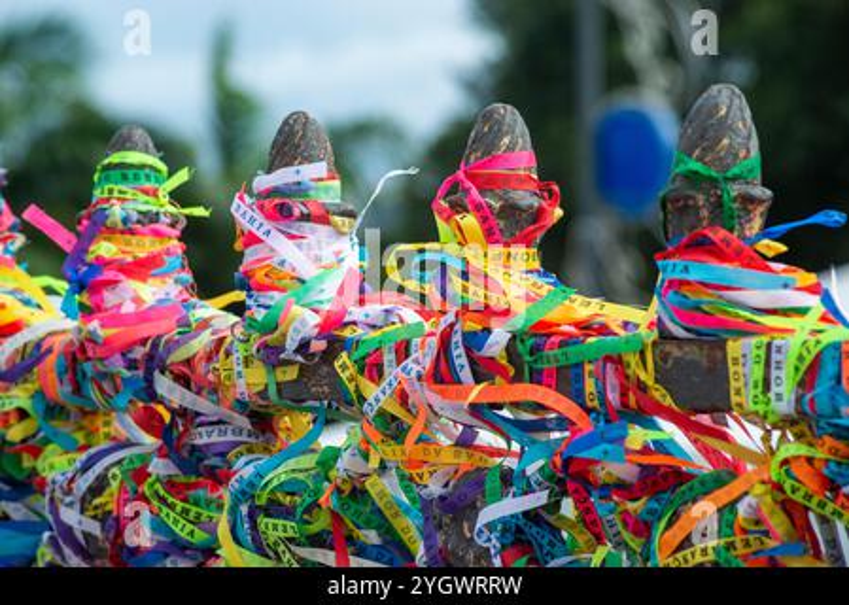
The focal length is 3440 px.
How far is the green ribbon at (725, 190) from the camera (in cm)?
416.0
